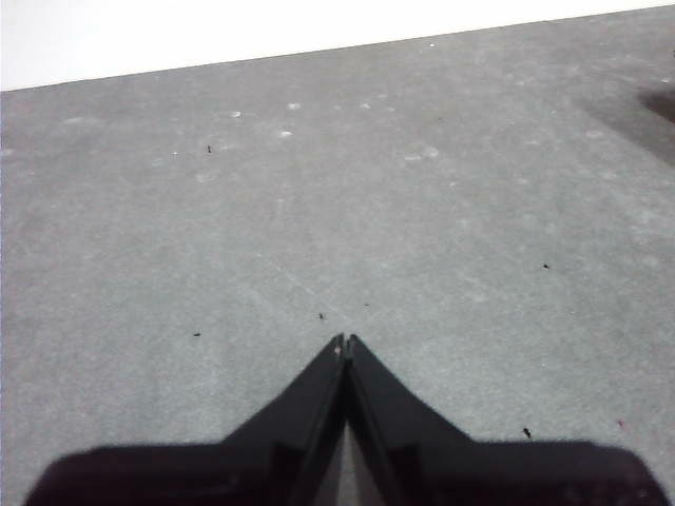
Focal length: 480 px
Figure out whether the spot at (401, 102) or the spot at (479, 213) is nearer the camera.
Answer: That would be the spot at (479, 213).
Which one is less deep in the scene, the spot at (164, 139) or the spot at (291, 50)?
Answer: The spot at (164, 139) is nearer the lens.
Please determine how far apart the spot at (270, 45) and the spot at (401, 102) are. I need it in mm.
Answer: ~258 millimetres
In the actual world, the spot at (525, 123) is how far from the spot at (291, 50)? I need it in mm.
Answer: Somewhere around 376 millimetres.
